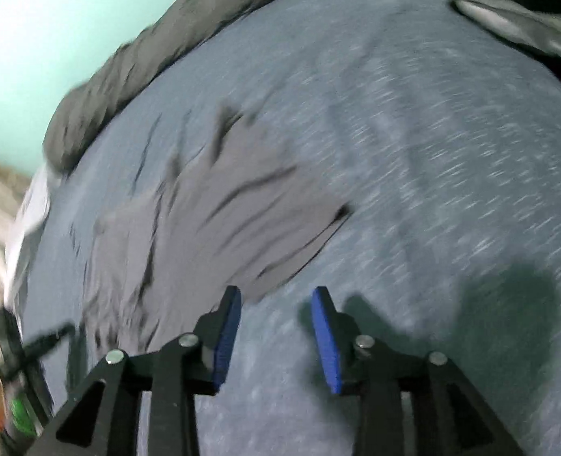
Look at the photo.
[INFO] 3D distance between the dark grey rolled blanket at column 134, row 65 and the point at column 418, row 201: 39 in.
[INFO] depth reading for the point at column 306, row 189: 8 in.
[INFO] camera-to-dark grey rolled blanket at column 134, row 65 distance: 26 in.
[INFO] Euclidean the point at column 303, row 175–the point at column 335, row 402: 7 in.
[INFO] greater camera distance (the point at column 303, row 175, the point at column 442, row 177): The point at column 303, row 175.
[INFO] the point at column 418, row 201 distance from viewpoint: 6 in.
